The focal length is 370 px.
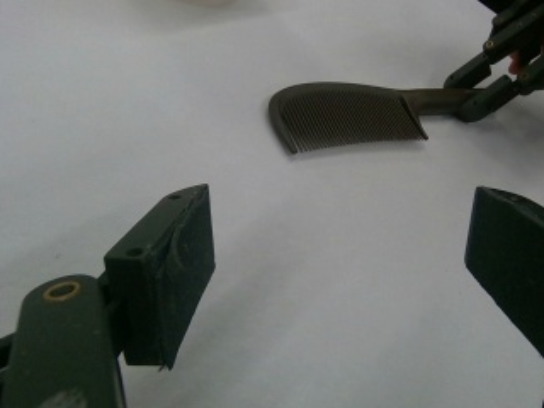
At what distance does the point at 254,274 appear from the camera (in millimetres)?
156

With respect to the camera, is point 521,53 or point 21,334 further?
point 521,53

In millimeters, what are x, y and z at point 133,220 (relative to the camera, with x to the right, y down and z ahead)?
(-55, 6, 153)

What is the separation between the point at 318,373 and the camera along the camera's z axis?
0.460ft

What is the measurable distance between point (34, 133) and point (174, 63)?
85 mm

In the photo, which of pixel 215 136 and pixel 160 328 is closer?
pixel 160 328

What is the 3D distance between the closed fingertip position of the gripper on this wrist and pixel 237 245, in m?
0.063

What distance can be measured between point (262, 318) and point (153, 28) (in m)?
0.185

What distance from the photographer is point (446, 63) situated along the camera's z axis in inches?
13.25

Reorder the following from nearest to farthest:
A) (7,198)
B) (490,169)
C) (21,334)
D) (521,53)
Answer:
(21,334) → (7,198) → (490,169) → (521,53)

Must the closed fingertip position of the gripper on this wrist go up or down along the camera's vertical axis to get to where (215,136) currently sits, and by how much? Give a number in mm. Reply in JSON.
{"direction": "up", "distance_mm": 37}

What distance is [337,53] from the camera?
0.282m

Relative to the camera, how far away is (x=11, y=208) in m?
0.141

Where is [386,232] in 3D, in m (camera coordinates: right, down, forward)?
(0.061, 0.015, 0.193)

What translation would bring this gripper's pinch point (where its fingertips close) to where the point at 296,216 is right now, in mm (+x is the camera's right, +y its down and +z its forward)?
(-7, 4, 70)

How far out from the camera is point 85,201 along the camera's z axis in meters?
0.152

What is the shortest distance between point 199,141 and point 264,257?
6.9 centimetres

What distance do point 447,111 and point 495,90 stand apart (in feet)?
0.119

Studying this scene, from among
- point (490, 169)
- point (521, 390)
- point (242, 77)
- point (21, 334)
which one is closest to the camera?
point (21, 334)

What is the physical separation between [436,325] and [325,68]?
186 millimetres

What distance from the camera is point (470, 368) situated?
0.162 m

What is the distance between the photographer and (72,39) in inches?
7.93

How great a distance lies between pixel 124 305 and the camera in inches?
2.69

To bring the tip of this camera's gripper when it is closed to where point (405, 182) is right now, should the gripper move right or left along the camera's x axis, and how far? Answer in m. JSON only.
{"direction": "right", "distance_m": 0.063}

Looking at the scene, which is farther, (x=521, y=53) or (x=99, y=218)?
(x=521, y=53)

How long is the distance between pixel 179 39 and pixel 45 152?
11.2 cm

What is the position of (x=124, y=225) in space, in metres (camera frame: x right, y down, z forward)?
(-0.058, 0.008, 0.151)
